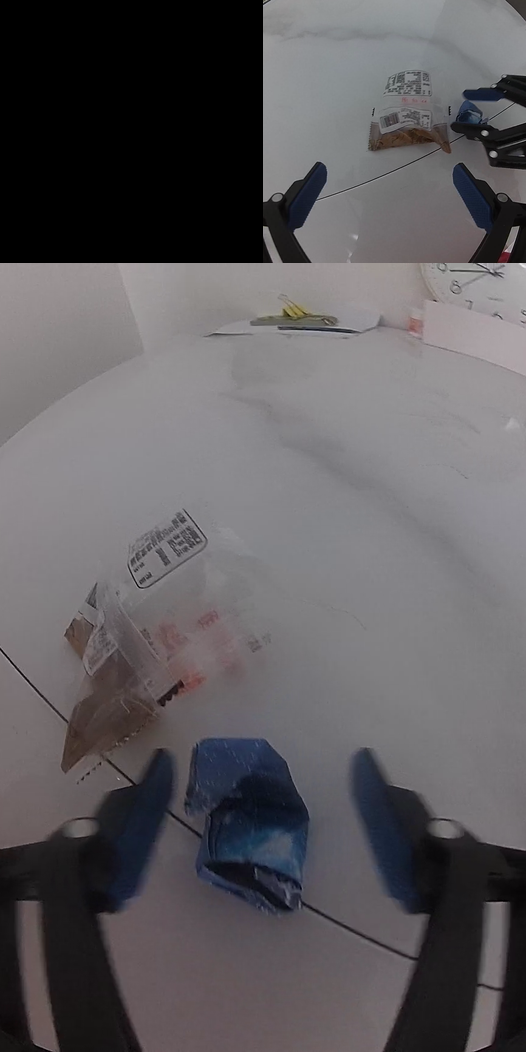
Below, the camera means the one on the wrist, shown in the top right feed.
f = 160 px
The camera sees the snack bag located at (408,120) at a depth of 16.4 centimetres.
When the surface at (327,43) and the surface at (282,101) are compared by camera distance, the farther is the surface at (327,43).
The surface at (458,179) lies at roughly 10.3 centimetres from the camera.
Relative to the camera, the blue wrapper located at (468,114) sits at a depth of 17.6 centimetres.
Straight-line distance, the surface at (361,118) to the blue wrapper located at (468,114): 13.4 centimetres.
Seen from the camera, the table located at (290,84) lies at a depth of 19.7 centimetres.
